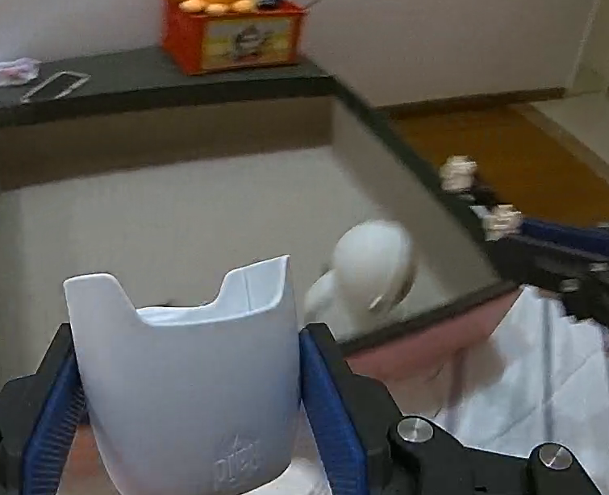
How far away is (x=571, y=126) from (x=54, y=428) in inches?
119.80

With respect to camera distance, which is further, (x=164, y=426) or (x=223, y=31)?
(x=223, y=31)

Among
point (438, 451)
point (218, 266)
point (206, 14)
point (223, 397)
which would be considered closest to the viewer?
point (438, 451)

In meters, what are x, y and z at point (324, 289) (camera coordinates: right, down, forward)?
(0.011, 0.022, 0.264)

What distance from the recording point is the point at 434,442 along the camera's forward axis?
0.250ft

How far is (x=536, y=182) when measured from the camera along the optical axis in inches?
78.66

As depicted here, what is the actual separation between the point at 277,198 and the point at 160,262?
10.6cm

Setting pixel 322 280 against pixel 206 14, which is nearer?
pixel 322 280

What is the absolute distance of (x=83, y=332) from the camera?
90 millimetres

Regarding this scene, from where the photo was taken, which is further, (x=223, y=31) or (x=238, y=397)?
(x=223, y=31)

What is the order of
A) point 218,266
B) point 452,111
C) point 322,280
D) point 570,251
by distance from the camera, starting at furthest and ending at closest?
1. point 452,111
2. point 218,266
3. point 322,280
4. point 570,251

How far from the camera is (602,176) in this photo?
2.24 m

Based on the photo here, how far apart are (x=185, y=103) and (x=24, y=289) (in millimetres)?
180

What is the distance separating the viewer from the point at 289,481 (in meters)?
0.19

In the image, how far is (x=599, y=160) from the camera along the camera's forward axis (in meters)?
2.33

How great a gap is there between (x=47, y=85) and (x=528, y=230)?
111.1 centimetres

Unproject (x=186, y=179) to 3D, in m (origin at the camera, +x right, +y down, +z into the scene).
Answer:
(-0.085, -0.050, 0.352)

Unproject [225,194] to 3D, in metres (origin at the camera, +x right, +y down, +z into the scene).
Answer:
(-0.056, -0.037, 0.348)

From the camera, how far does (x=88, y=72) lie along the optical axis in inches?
42.07

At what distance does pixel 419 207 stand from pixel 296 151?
0.12 meters

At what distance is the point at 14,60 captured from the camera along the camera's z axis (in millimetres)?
1034

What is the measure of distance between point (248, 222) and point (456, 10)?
1.92 metres

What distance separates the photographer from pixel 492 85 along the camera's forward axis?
2355 mm
